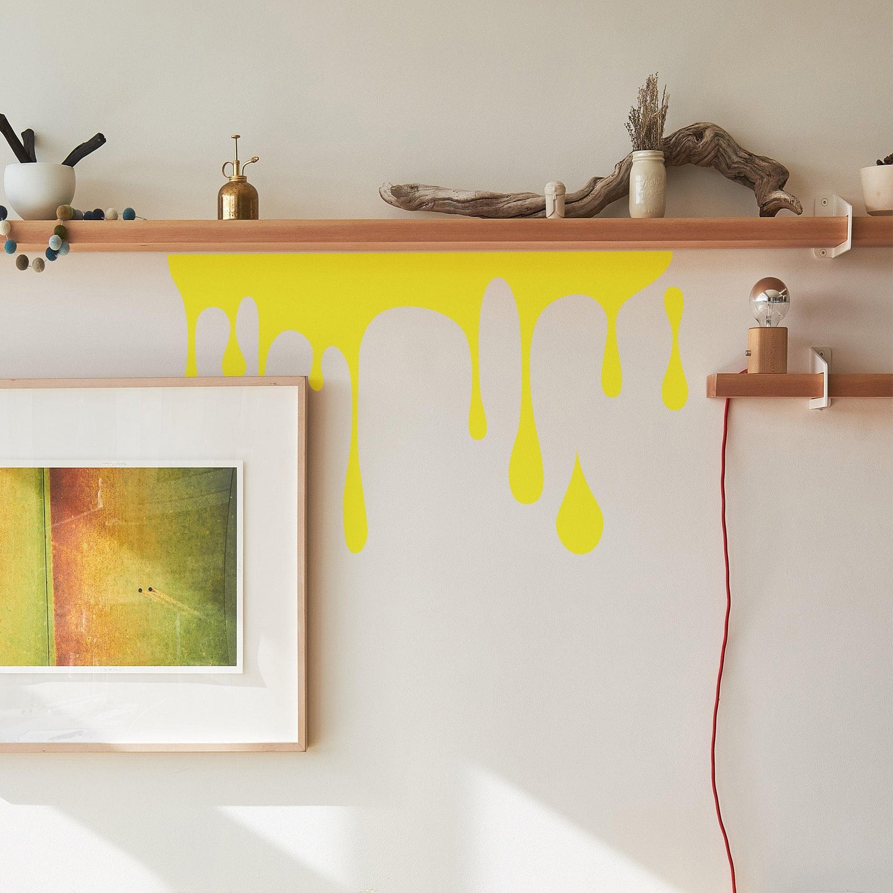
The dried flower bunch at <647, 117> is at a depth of 87.4 inches.
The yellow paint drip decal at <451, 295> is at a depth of 91.0 inches.
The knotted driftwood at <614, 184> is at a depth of 88.2 inches.
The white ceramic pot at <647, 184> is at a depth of 86.6 inches.
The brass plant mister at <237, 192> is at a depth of 86.9 inches.
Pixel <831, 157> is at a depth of 90.8 inches.
